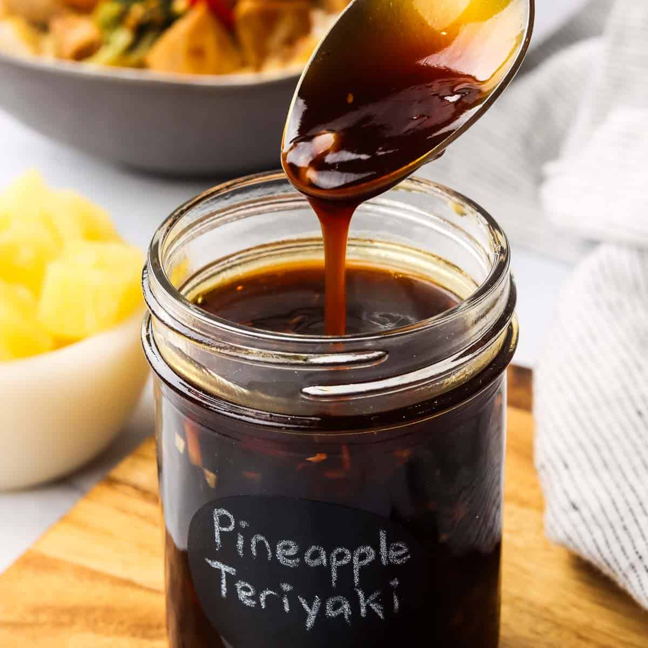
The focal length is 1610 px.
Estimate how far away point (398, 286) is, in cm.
33.5
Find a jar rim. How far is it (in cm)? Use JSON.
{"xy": [226, 326], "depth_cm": 29.0}
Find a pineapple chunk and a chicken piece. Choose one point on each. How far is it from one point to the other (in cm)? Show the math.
Pineapple chunk: pixel (90, 289), depth ≈ 40.1 cm
Chicken piece: pixel (74, 36), depth ≈ 59.5 cm
Difference across the image ≈ 10.3 cm
Depth difference = 59.5 - 40.1 = 19.4 cm
Distance = sqrt(difference across the image^2 + depth difference^2) = sqrt(10.3^2 + 19.4^2) = 22.0 cm
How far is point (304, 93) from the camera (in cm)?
31.0
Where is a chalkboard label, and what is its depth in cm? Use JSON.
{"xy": [307, 573], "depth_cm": 30.4}
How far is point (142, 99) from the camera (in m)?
0.523
